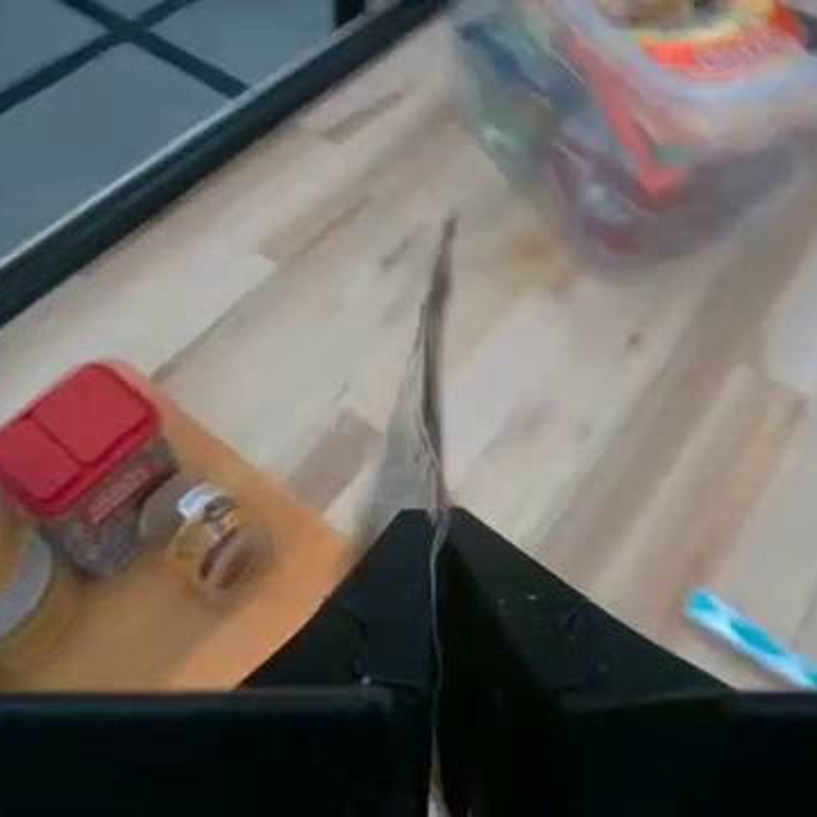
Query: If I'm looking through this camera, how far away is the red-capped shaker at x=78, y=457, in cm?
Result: About 29.9 cm.
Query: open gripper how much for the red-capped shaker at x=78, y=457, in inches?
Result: Close to 2.5 in.
